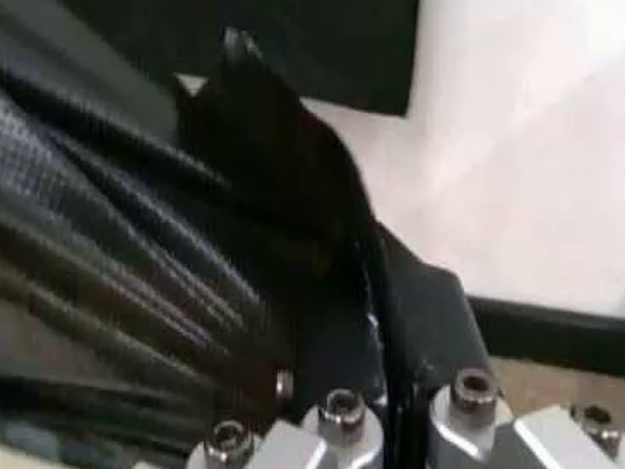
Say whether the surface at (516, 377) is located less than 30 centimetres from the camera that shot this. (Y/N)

N

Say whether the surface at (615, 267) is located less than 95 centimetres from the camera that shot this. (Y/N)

Y

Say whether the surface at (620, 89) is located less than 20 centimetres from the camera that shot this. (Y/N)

N

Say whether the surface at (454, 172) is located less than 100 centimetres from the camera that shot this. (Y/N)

Y

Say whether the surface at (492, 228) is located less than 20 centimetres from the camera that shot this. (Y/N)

N

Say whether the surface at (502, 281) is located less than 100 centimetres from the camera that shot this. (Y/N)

Y

